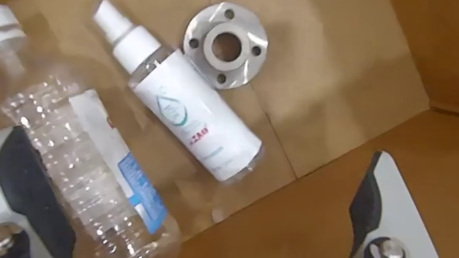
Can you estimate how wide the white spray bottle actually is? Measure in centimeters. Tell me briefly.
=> 3.7 centimetres, roughly.
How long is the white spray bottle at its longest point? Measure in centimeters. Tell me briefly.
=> 13.7 centimetres, roughly.
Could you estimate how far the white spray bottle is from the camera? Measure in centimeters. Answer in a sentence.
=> Its depth is about 20.0 centimetres.
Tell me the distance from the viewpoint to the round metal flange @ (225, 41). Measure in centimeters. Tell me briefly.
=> Close to 22.5 centimetres.
